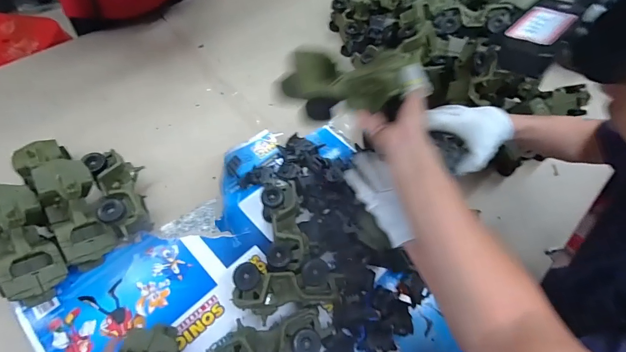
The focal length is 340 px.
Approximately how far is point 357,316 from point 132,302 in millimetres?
390

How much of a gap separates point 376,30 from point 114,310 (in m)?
0.826

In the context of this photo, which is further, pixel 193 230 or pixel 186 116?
pixel 186 116

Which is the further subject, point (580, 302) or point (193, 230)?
point (193, 230)

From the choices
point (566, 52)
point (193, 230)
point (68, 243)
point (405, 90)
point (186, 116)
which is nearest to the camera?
point (566, 52)

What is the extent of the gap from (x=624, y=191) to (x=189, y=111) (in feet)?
2.731

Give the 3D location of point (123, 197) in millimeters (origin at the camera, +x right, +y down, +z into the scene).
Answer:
(-338, 39, 613)

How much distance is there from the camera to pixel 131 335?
1.651 feet

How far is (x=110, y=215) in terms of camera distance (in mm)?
596

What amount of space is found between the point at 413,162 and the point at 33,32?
1431mm

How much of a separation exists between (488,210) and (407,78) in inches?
18.42

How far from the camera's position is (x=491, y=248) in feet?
1.075

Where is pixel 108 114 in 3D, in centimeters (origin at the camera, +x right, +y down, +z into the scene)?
(-43.9, -13.3, 73.6)

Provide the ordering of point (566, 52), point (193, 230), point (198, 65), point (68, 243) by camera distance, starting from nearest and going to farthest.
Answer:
1. point (566, 52)
2. point (68, 243)
3. point (193, 230)
4. point (198, 65)

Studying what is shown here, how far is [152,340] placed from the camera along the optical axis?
50.5 cm

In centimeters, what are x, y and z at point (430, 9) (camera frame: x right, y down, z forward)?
(30.3, -42.8, 88.5)

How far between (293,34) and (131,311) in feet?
2.652

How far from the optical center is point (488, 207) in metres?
0.762

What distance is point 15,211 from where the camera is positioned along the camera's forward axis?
514mm

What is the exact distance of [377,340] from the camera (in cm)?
59.0

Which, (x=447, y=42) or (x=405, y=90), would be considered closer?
(x=405, y=90)

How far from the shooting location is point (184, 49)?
0.906 meters

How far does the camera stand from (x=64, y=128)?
0.699 m
